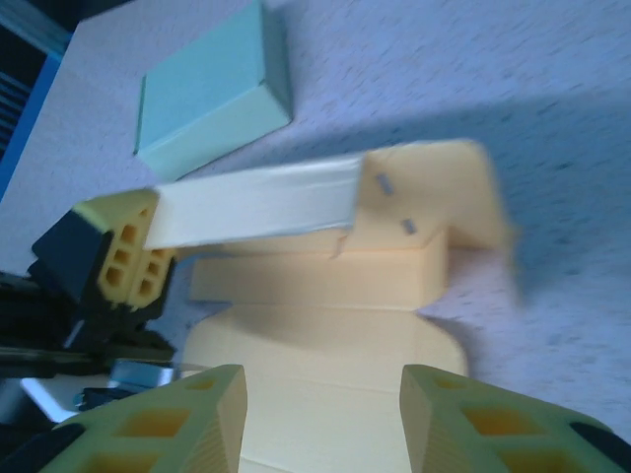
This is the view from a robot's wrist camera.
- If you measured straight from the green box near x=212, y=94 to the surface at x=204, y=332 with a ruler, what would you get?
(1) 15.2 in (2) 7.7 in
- 2
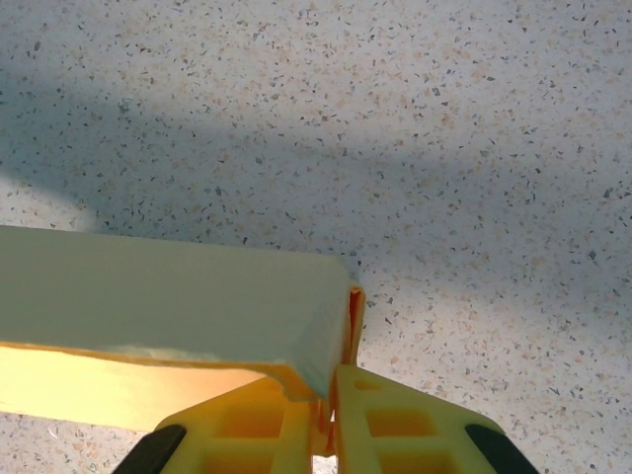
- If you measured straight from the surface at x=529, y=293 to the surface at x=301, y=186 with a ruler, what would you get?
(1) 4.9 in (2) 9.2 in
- 1
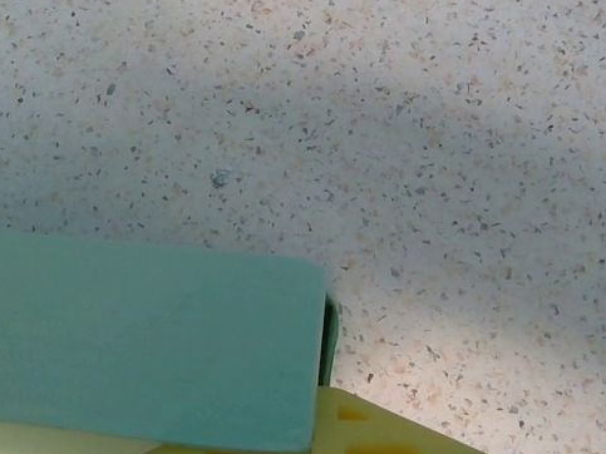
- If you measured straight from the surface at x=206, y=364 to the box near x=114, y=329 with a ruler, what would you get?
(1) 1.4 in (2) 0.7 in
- 2
